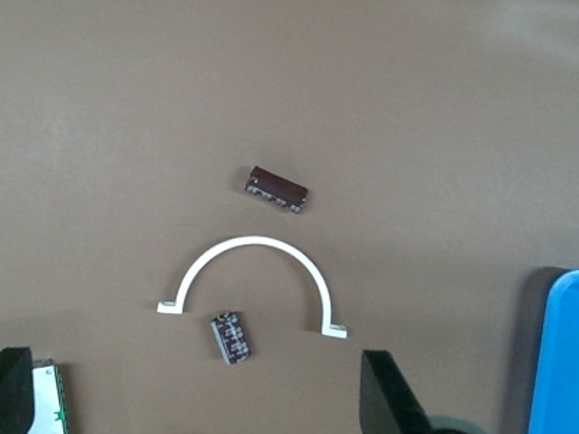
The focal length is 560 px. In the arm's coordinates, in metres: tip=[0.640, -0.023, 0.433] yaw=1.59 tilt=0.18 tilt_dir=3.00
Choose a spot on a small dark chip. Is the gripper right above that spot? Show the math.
Small dark chip: pixel (263, 184)
Where the gripper would land: (212, 262)
Gap right in the image ≈ 0.055 m
Gap up in the image ≈ 0.082 m
Image right, in the arm's axes = (cos(yaw), sin(yaw)) = (cos(1.59), sin(1.59)) = (-0.019, 1.000)
Image up, in the arm's axes = (-sin(yaw), cos(yaw)) = (-1.000, -0.019)
Move = gap right · image right + gap up · image up = 0.055 · (-0.019, 1.000) + 0.082 · (-1.000, -0.019) = (-0.083, 0.053) m
New position = tip + move = (0.640, -0.023) + (-0.083, 0.053) = (0.557, 0.030) m
Distance to move = √((-0.083)² + 0.053²) = 0.098 m
Lined up (within 0.02 m)? 0.098 ≥ 0.02, so no
